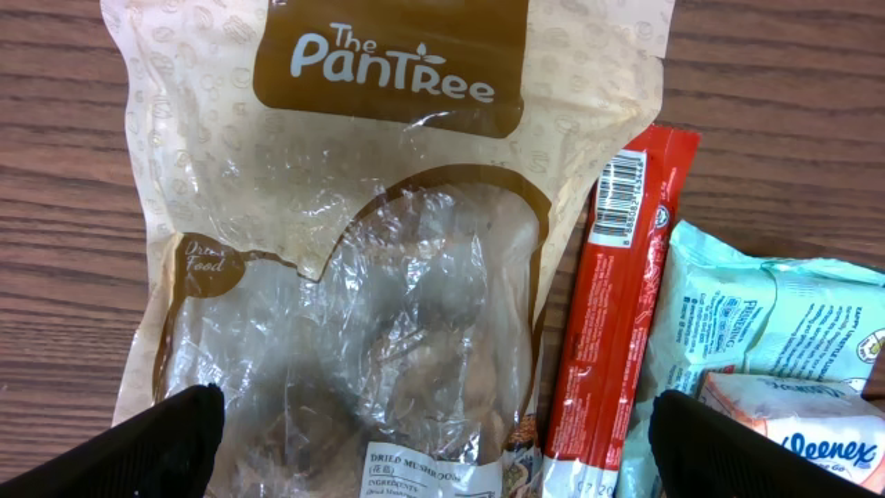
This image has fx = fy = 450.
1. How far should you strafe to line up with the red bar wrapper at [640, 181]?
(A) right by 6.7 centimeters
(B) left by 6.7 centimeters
(A)
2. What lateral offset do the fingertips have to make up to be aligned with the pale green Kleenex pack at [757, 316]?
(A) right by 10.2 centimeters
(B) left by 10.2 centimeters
(A)
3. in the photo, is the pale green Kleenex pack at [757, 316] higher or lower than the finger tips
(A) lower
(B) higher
(B)
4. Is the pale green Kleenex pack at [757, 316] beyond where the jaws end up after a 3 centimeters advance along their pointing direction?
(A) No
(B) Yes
(B)
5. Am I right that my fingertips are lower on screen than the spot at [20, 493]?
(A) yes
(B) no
(B)
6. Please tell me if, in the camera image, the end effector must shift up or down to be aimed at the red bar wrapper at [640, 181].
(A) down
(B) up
(B)
